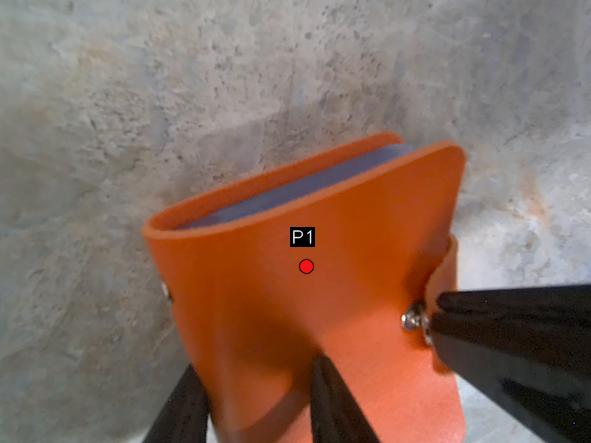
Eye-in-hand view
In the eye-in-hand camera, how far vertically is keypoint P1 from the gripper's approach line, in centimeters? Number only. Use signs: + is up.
+3.6
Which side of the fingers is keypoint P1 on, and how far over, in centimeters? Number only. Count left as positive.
-1.1
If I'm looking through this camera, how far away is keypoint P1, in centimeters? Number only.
7.7
